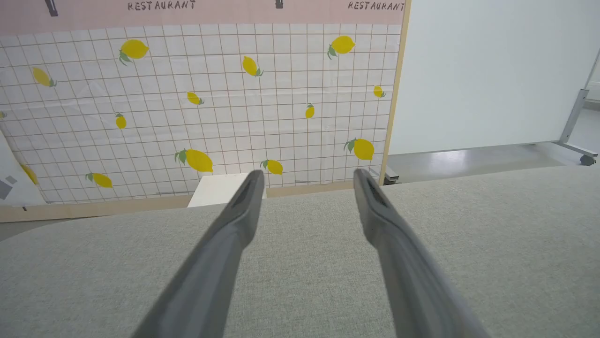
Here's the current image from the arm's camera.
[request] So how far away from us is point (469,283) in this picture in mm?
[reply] 198 millimeters.
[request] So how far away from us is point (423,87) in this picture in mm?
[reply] 997 millimeters.
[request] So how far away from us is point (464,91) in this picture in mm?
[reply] 1033 millimeters.
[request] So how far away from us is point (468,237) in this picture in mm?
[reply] 250 millimeters.
